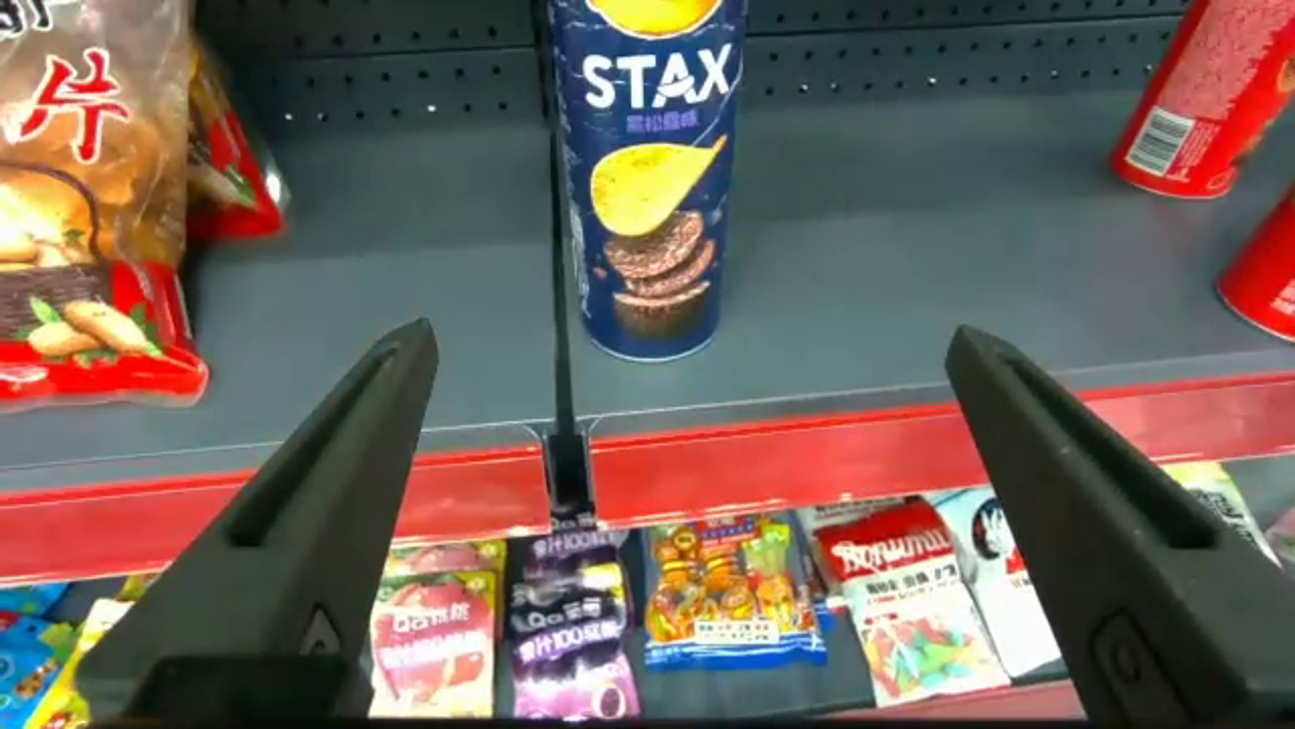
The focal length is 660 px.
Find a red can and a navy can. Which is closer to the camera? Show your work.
Red can: at (1217, 98), depth: about 36.0 cm
Navy can: at (644, 51), depth: about 20.3 cm
Depths: 20.3 < 36.0
Closer to the camera: navy can
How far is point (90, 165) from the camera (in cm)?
29.4
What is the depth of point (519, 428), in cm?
27.2
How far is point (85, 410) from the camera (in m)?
0.285
